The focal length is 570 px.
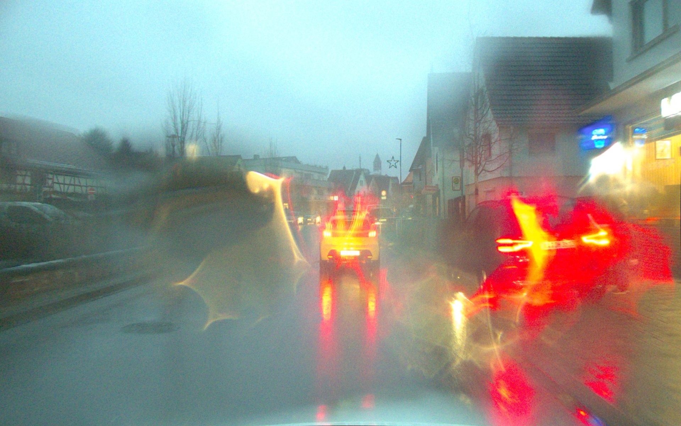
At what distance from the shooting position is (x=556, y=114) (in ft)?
86.2

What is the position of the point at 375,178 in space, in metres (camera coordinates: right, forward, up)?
(3.51, 68.76, 3.59)

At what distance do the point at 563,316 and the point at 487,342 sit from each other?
1786 millimetres

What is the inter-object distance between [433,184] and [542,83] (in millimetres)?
13126

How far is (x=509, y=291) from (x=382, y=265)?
7.09 meters

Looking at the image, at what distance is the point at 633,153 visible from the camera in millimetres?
13733

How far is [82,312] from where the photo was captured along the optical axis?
343 inches

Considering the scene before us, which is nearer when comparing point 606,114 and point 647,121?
point 647,121

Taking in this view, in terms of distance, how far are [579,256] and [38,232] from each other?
30.3 feet

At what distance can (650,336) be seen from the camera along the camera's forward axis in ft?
22.3

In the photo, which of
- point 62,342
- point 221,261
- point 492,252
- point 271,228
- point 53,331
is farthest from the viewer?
point 271,228

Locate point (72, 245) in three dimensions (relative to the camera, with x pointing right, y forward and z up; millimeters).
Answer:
(-5875, 12302, -725)

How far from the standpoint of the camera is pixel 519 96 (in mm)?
27247

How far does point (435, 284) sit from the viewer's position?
40.5 feet

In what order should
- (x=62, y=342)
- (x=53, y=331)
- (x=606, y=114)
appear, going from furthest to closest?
(x=606, y=114) > (x=53, y=331) > (x=62, y=342)

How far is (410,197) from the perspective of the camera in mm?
68609

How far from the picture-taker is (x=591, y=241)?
328 inches

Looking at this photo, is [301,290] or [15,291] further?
[301,290]

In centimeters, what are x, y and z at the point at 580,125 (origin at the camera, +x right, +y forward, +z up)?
(1074, 2621, 364)

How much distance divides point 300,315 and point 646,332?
15.3 ft

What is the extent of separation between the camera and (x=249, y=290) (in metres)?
11.4

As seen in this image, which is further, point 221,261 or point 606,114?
point 221,261

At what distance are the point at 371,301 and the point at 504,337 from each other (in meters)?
8.27
